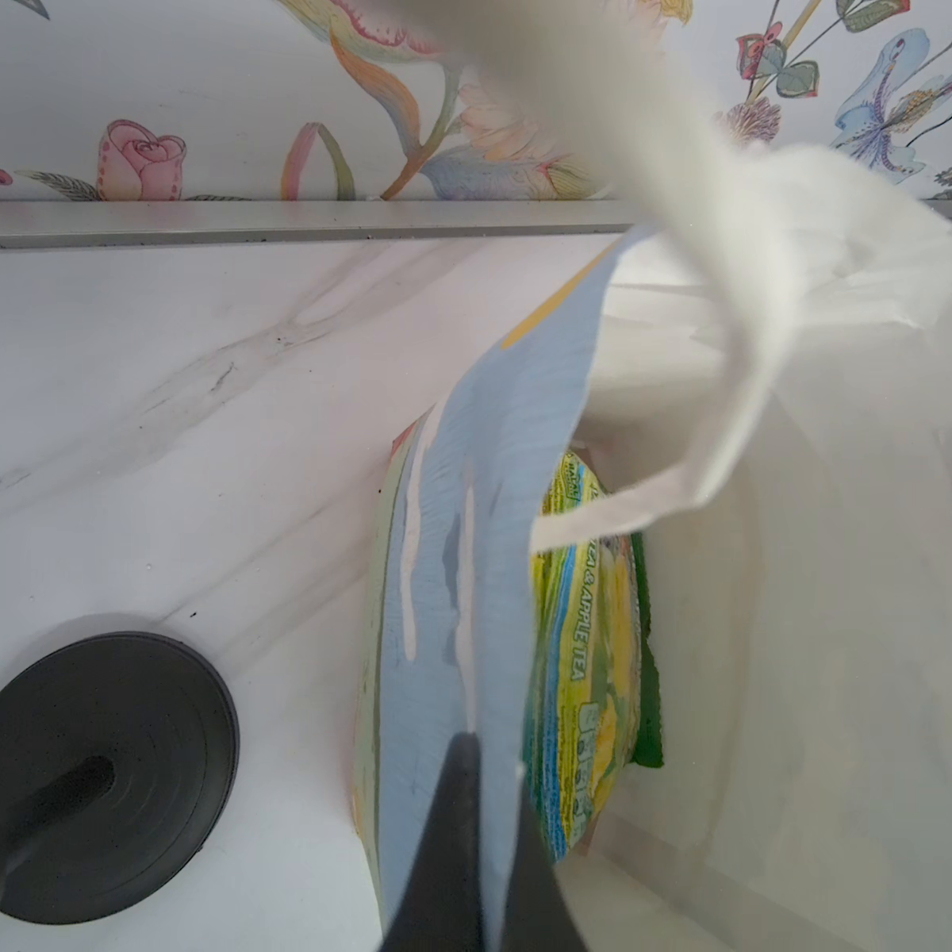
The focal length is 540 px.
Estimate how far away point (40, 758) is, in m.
0.240
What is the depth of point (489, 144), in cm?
38.5
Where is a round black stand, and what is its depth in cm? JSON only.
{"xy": [126, 699], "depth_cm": 25.6}
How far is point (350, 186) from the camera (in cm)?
38.4
